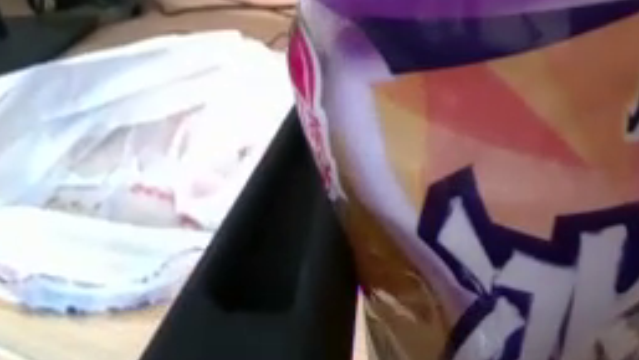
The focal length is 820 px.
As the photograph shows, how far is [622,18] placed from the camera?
0.060 m

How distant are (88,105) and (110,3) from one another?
0.391m

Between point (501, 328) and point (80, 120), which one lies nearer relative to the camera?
point (501, 328)

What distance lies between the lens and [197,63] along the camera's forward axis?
29.99 inches

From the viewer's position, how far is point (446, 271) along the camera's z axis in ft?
0.269

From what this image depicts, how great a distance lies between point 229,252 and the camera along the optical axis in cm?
9.2

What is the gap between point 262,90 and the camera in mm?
682

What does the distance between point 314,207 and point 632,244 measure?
1.51 inches

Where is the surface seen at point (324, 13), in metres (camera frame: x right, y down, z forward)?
(0.000, -0.015, 0.074)

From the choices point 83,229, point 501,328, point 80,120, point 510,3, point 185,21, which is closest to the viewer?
point 510,3

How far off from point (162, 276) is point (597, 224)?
51.7 centimetres

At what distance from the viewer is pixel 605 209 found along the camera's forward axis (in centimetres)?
7.1

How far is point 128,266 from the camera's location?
1.896ft

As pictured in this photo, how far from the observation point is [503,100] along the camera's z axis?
0.067 meters

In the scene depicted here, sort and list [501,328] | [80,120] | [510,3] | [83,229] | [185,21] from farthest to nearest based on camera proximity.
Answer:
[185,21] > [80,120] > [83,229] > [501,328] > [510,3]

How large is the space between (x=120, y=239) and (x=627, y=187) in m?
0.541

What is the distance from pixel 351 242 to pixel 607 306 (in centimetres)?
3.0

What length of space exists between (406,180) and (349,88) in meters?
0.010

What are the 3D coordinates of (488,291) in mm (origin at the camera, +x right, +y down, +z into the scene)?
(17, 11, 80)

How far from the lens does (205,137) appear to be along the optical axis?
68.0 centimetres

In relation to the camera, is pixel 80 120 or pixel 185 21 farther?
pixel 185 21

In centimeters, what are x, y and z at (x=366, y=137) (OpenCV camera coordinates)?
(0.5, -0.4, 7.8)

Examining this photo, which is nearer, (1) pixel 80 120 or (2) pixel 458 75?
(2) pixel 458 75
